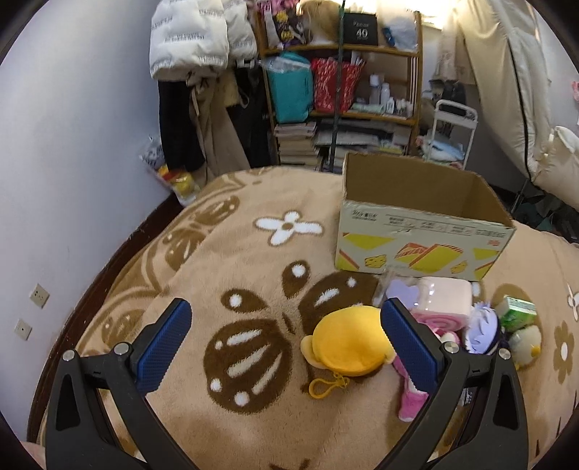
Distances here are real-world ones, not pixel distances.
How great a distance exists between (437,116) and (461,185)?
0.538m

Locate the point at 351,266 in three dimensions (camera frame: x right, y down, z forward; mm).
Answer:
(85, 41, 283)

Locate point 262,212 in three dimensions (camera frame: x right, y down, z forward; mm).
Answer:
(-43, -42, 404)

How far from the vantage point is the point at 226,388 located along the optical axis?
0.662 feet

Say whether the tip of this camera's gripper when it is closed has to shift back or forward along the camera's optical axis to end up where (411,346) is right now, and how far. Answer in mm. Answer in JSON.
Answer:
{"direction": "back", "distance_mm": 60}

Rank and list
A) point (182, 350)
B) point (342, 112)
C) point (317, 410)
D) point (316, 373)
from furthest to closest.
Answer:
point (342, 112) → point (182, 350) → point (316, 373) → point (317, 410)

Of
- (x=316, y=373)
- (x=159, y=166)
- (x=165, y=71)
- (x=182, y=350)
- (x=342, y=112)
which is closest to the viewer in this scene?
(x=316, y=373)

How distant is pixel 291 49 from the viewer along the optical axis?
0.702 meters

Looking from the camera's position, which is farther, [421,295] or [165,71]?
[165,71]

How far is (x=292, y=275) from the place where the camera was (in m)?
0.291

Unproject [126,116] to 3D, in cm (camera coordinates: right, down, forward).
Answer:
(-76.1, -56.6, 74.2)

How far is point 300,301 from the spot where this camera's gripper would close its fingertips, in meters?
0.149

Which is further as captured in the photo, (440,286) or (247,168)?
(247,168)

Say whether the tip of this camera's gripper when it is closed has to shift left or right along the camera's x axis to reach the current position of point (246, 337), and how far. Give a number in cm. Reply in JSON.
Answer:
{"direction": "left", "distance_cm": 4.6}

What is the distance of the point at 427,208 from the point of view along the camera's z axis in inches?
13.18

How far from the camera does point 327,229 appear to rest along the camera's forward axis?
35.4 centimetres

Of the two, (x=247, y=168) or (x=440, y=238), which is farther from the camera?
(x=247, y=168)

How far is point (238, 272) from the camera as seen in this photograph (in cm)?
30.8

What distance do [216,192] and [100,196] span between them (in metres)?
0.750

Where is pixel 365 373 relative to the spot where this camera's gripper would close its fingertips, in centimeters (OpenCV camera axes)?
(7.6, 9.7, 4.4)

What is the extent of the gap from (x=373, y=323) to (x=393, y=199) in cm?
22.8

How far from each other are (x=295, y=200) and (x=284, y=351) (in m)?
0.279

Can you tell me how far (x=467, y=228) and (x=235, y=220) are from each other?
361mm

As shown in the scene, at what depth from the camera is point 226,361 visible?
224mm

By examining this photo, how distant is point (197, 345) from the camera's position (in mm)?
239

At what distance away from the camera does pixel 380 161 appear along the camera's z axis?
310mm

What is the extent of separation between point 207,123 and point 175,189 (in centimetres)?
38.6
